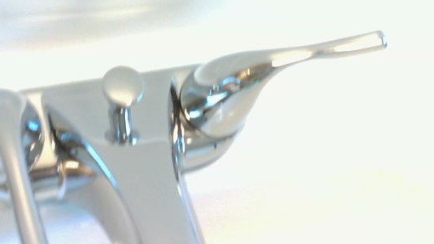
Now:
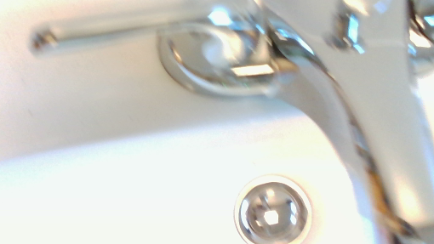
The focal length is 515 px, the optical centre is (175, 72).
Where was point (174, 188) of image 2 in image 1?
out of view
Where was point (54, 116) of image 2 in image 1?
out of view
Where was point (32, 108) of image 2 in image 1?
out of view
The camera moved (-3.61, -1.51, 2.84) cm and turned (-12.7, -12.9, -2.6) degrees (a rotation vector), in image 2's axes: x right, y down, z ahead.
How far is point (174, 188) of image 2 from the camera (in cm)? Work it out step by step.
Match in image 1: out of view, so can't triangulate
Depth by eye: about 37.8 cm
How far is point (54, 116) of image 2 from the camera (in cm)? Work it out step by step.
Match in image 1: out of view, so can't triangulate
Depth by eye: about 37.6 cm
